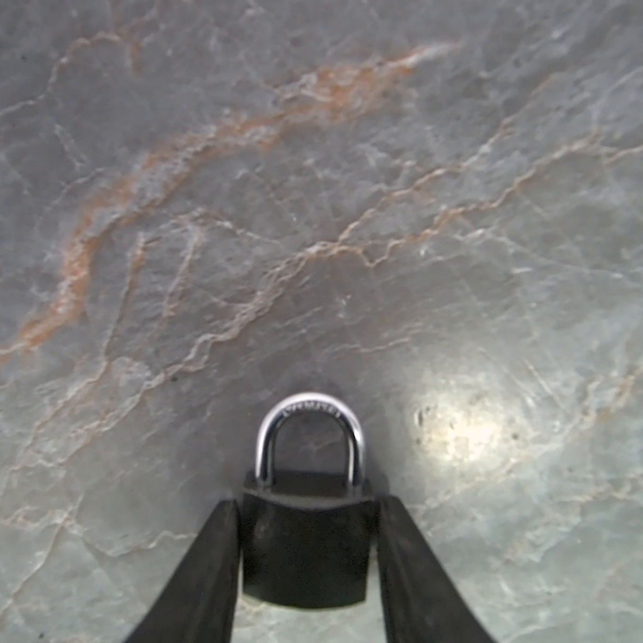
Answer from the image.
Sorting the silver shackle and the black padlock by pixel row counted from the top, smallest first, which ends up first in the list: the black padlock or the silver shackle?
the silver shackle

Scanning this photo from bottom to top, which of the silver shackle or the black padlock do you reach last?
the silver shackle

